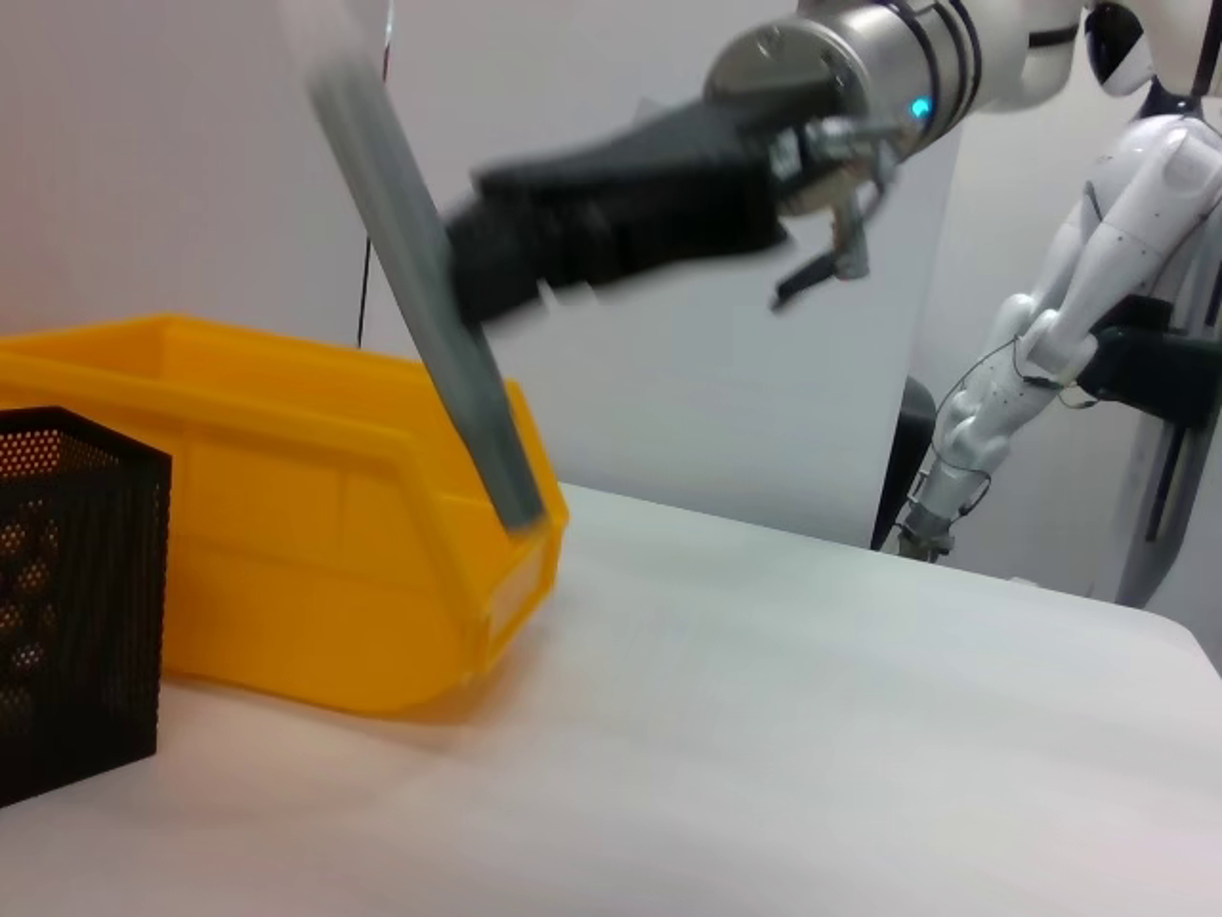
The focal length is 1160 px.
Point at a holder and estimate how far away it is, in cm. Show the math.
Position in the image: (67, 595)
Edges: (85, 421), (85, 778)
Size in the image = 778 - 421 = 357 px
Actual size ≈ 12.2 cm
Depth = focal length * actual size / size in the image = 1160 * 12.2 / 357 = 39.6 cm
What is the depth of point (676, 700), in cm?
51.8
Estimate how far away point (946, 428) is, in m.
1.95
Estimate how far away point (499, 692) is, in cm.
49.8
